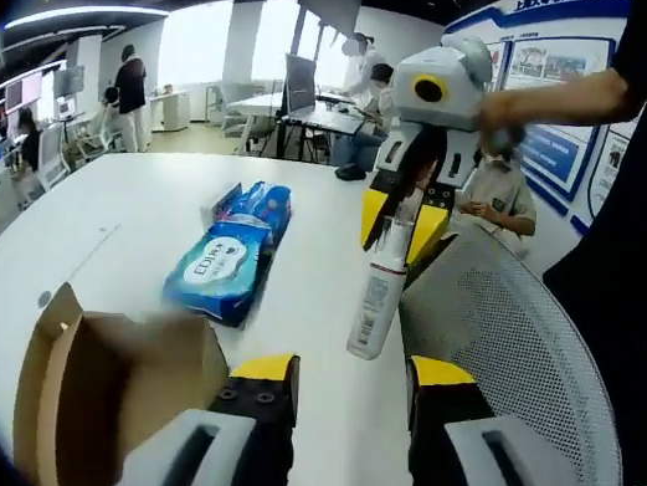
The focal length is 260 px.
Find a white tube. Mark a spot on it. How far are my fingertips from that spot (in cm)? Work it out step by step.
Where the fingertips would meet: at (348, 337), depth ≈ 12.4 cm
White tube: at (386, 267), depth ≈ 19.5 cm
Ahead = object depth - fingertip depth = 19.5 - 12.4 = 7.1 cm
Right of the fingertips ≈ 2.8 cm
Down from the fingertips ≈ -2.7 cm
Total distance = sqrt(ahead^2 + right^2 + down^2) = sqrt(7.1^2 + 2.8^2 + (-2.7)^2) = 8.1 cm
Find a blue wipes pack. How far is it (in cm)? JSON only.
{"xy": [215, 279], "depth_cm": 29.3}
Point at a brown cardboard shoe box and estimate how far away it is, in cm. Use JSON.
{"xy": [171, 369], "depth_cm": 21.1}
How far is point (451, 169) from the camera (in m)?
0.193
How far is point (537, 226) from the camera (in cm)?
137.9
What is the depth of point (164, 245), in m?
0.375
